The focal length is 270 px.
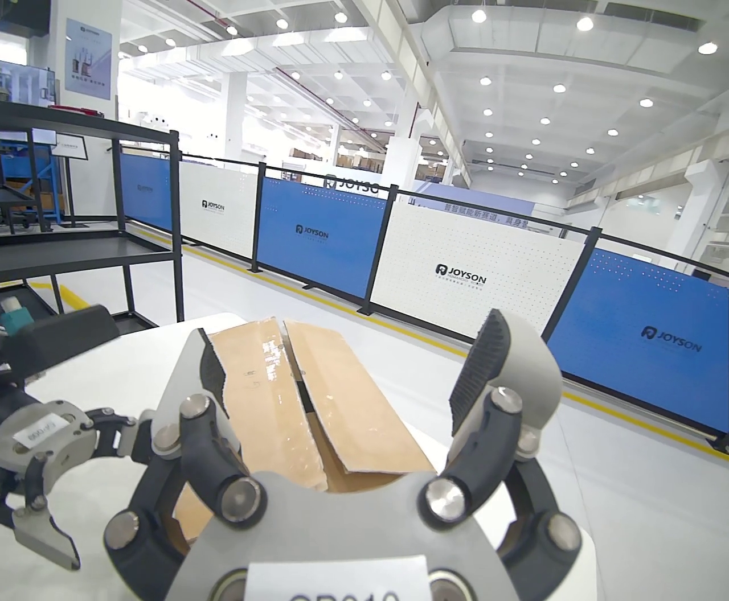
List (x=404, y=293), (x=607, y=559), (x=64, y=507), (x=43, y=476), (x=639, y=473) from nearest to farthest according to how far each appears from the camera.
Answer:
(x=43, y=476) → (x=64, y=507) → (x=607, y=559) → (x=639, y=473) → (x=404, y=293)

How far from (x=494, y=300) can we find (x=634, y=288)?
0.900 metres

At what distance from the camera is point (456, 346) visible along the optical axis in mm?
2305

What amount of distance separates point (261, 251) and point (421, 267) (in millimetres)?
1710

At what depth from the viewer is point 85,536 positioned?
300 millimetres

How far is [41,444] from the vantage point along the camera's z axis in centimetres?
19.8

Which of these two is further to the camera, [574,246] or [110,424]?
[574,246]

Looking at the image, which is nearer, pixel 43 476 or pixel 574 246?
pixel 43 476

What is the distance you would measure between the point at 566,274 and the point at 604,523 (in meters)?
1.506

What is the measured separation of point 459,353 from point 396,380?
77.2 centimetres

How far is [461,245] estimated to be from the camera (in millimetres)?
2200

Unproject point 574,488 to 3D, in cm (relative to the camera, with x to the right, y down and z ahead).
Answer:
(102.5, 82.6, 116.9)

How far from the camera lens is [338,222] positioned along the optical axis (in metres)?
2.533

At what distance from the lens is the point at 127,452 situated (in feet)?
0.805

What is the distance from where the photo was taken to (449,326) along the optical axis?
2398 millimetres

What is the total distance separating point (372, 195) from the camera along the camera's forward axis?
2404mm

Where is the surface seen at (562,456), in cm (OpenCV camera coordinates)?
(109.3, 77.2, 134.0)

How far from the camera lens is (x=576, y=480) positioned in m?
1.211

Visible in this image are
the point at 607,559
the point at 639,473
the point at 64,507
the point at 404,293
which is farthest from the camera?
the point at 404,293

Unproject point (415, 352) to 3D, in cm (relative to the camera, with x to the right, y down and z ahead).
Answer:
(48.7, 37.3, 207.0)

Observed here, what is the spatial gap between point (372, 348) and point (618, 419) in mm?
1767

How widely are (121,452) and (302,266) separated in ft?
8.708
